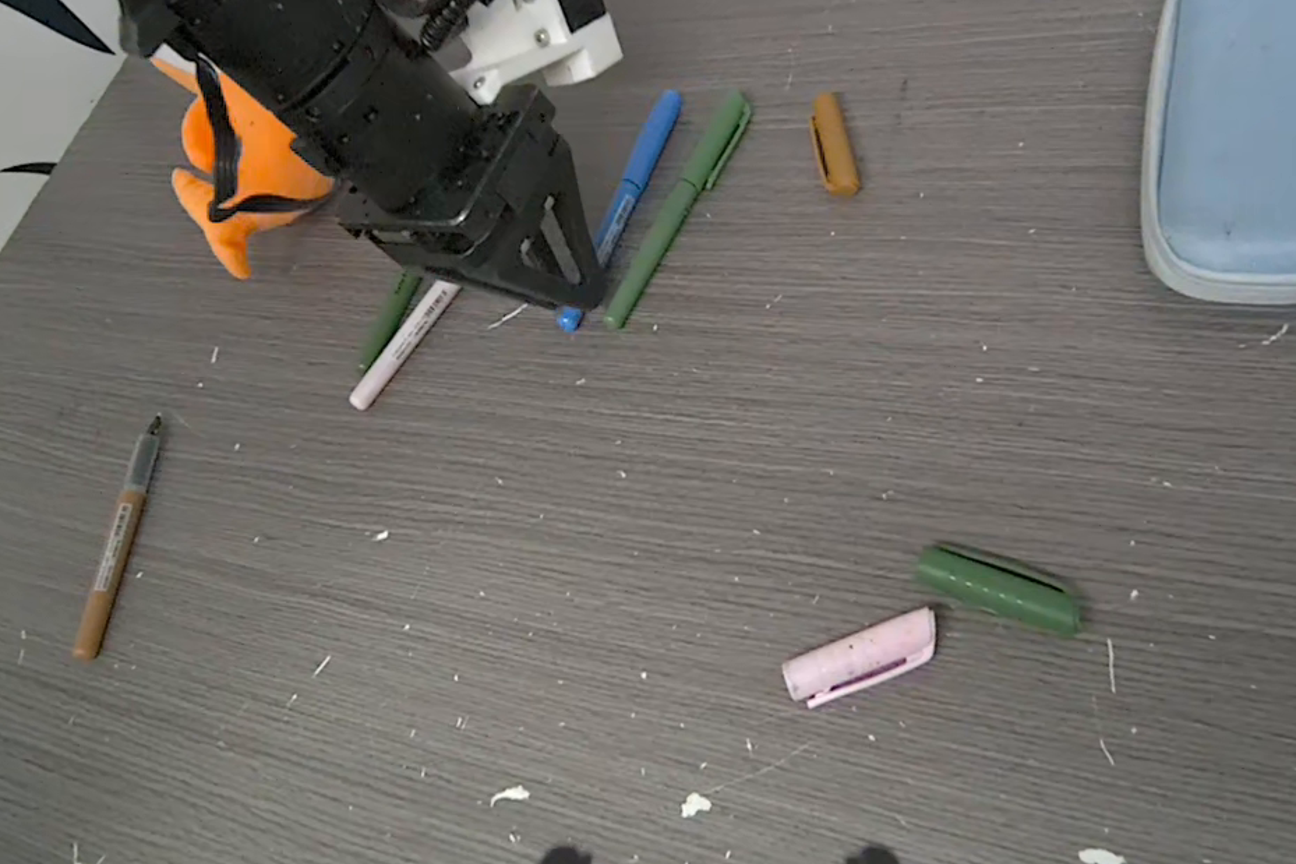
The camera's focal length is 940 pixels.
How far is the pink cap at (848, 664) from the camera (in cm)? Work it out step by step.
Physical size ~ 5.8 cm
Edges: (786, 689), (938, 630)
Size in the image = sqrt((938 - 786)**2 + (689 - 630)**2) = 163 px
Distance from the camera = focal length * physical size / size in the image = 940 * 5.8 / 163 = 33.4 cm
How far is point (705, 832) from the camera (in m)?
0.335
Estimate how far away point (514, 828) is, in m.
0.357
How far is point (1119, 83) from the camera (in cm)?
43.5
